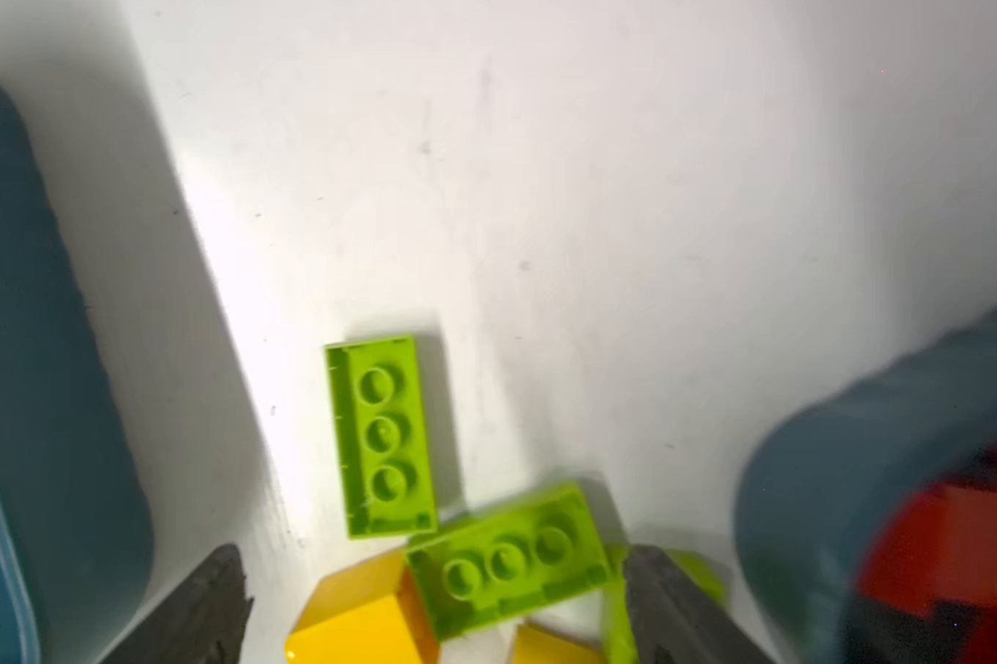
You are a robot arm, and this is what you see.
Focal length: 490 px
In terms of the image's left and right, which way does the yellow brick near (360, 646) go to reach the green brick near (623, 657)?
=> right
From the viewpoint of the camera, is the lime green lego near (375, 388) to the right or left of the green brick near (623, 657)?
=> left
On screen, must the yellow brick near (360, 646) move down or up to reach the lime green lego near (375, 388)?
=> up
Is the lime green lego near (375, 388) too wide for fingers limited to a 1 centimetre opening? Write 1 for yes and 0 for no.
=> 1
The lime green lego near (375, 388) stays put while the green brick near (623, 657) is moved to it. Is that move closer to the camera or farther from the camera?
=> farther
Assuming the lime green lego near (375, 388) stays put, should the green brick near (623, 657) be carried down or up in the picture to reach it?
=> up
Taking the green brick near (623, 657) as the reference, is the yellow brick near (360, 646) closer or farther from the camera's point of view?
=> farther
